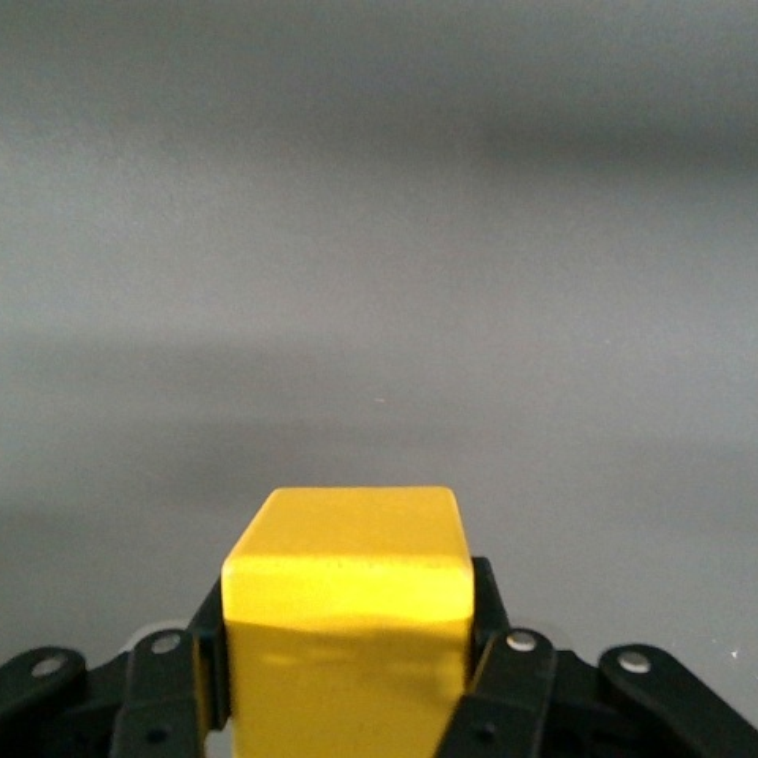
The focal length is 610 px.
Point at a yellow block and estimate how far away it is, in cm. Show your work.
Pixel: (348, 583)
Opposite edges: (226, 622), (471, 622)
Apparent span = 471 − 226 = 245 px
True span ≈ 4.8 cm
Distance = focal length × true span ÷ apparent span = 610 × 4.8 ÷ 245 = 12.0 cm
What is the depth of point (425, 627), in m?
0.118
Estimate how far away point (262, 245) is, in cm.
38.0
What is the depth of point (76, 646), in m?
0.451
